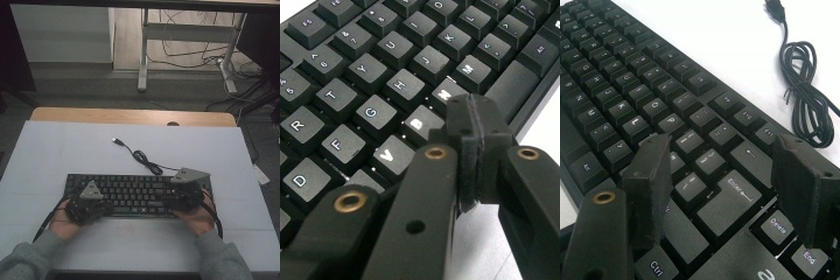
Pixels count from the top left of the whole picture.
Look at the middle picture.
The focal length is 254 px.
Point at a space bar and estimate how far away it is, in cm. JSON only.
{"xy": [512, 88], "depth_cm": 12.3}
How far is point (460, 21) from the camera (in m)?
0.14
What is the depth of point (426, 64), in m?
0.12
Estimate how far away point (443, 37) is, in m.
0.13
